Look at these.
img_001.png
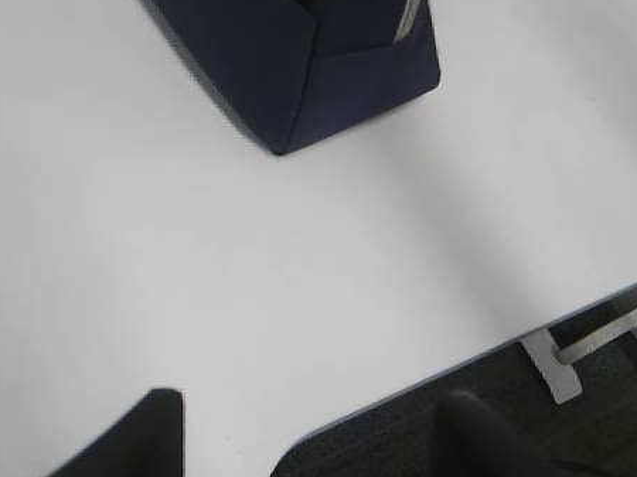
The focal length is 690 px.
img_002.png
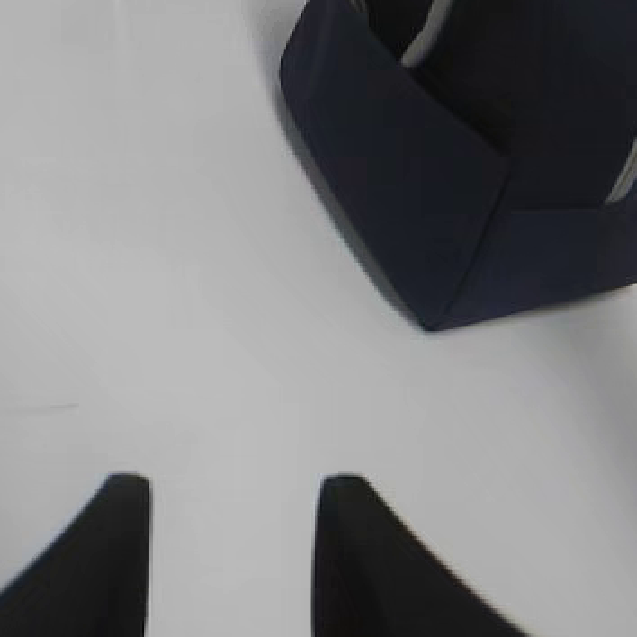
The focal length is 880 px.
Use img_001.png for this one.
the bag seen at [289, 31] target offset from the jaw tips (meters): left: 0.011, up: 0.060, forward: 0.305
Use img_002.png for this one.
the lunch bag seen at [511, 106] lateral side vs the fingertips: right
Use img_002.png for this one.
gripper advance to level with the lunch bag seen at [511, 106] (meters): 0.284
